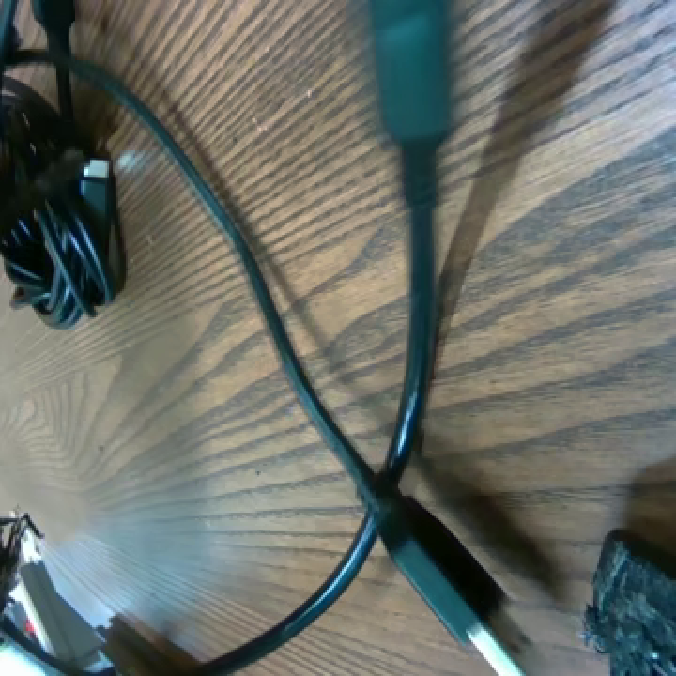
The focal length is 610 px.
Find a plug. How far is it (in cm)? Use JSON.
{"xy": [459, 590], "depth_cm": 12.6}
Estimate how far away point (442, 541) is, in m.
0.131
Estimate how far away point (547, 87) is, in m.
0.085
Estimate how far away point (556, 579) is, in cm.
11.6
